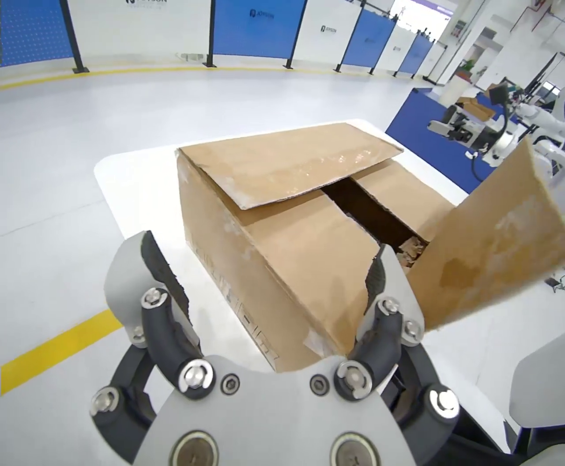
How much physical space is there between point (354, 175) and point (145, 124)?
185.9 centimetres

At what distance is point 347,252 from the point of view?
19.7cm

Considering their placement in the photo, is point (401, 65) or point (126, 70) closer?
point (126, 70)

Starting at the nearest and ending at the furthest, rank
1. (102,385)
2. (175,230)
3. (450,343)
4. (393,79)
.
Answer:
(175,230) → (102,385) → (450,343) → (393,79)

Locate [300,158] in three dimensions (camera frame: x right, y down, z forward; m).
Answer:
(0.031, -0.092, 0.248)

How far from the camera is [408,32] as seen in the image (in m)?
4.333

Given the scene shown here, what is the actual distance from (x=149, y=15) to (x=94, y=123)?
1458 millimetres

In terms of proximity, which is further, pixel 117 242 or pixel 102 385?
pixel 117 242

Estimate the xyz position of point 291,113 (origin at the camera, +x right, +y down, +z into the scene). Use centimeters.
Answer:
(20.3, -140.6, 237.2)

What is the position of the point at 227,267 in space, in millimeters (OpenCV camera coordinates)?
(-51, 33, 234)

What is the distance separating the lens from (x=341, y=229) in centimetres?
21.3

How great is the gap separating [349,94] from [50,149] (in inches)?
155.41

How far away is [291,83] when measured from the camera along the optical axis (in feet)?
9.741

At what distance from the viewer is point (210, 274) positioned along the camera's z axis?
29.6 centimetres

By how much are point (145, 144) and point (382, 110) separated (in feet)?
11.480

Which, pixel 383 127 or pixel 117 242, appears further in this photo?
pixel 383 127

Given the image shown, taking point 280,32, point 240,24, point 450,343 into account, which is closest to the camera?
point 450,343

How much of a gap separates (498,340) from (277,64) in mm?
4147

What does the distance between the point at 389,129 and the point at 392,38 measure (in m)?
5.182

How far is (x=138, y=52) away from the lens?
205.7 centimetres

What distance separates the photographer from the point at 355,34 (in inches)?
147.61

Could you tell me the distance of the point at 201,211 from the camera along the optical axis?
0.751ft

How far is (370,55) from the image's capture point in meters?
4.332
